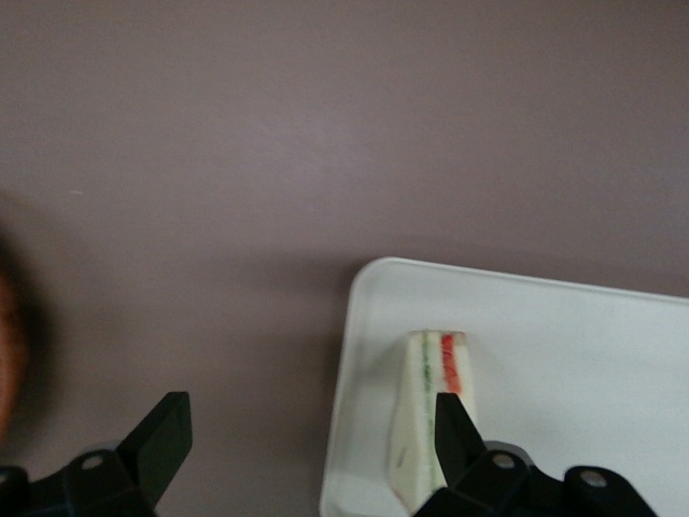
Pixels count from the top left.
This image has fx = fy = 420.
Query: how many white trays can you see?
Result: there is one white tray.
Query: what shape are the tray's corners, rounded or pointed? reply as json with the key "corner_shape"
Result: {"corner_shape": "rounded"}
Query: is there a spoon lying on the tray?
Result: no, there isn't
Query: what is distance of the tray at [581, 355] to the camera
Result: 369 mm
